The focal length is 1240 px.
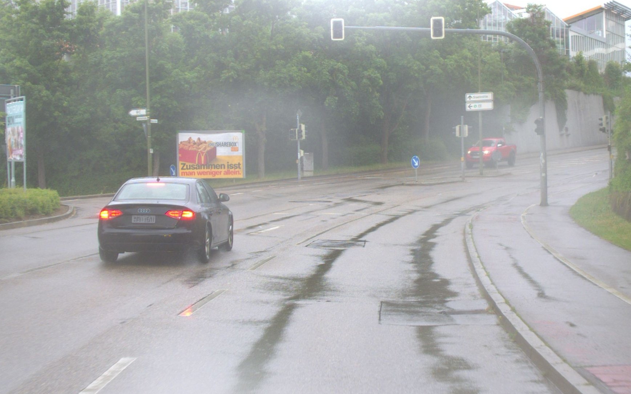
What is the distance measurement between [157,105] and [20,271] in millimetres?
38864

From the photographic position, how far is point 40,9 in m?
68.1

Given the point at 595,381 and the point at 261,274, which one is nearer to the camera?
the point at 595,381

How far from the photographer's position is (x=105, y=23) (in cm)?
6852

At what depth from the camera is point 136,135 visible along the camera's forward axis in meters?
71.6

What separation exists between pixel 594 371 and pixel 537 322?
10.3 feet

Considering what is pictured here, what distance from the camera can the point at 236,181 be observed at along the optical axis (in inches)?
2711

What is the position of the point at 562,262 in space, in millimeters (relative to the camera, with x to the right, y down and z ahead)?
(3758, 992, 18922)

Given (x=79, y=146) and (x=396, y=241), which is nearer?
(x=396, y=241)

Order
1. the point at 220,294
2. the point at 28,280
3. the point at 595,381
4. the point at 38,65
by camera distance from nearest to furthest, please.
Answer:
the point at 595,381 → the point at 220,294 → the point at 28,280 → the point at 38,65

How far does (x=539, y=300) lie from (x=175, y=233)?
7.02 metres

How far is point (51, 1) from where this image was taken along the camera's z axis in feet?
223

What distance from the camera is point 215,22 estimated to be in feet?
236

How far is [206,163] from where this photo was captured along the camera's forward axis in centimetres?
6891

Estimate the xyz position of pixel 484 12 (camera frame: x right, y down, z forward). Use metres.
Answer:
(10.80, -11.70, 79.47)

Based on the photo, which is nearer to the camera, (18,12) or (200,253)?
(200,253)

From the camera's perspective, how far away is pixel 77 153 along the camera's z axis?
229 feet

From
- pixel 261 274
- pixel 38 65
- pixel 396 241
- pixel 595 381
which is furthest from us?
pixel 38 65

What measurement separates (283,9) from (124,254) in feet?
168

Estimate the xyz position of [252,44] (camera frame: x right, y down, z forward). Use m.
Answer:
(-3.44, -8.33, 68.15)

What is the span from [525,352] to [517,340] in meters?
0.66

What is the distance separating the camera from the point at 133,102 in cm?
6718

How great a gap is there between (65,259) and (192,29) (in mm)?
48885
